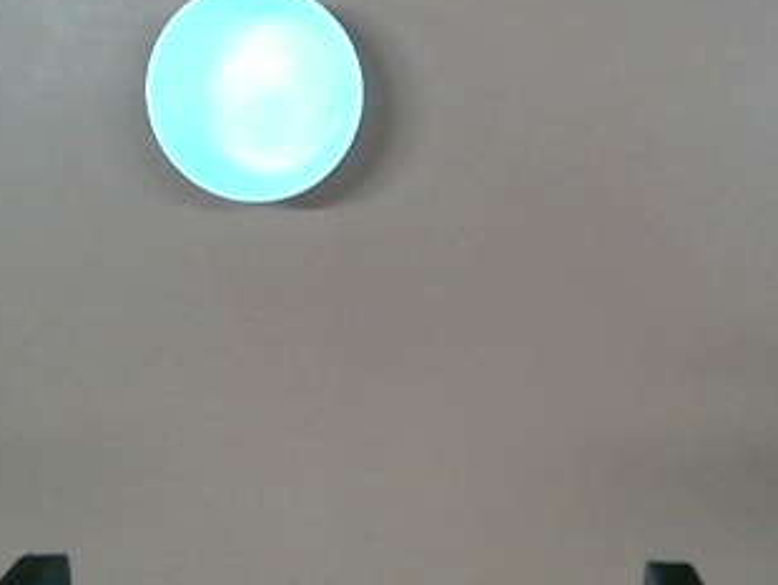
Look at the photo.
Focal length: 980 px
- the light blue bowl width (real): 4.8 in.
